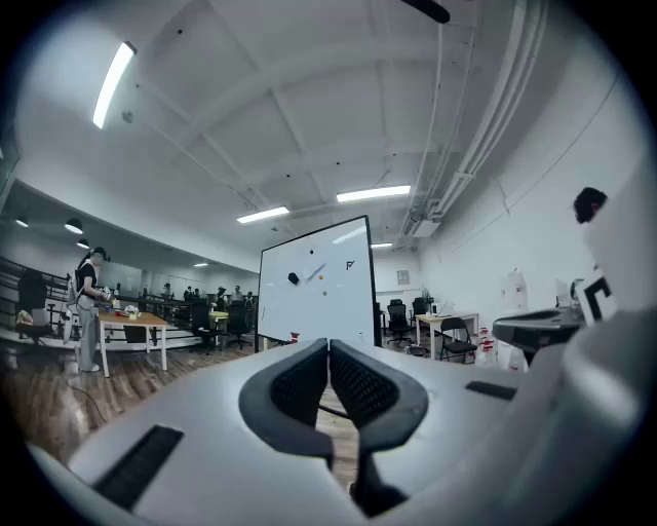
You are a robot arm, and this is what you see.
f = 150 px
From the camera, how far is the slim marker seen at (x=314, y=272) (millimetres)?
1175 millimetres
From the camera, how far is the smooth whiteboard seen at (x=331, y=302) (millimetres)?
1039 millimetres
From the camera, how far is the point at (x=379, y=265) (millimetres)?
5936 millimetres
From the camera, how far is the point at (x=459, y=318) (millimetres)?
2049 millimetres
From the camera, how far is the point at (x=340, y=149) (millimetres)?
2497 millimetres
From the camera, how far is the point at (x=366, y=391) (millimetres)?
66 millimetres
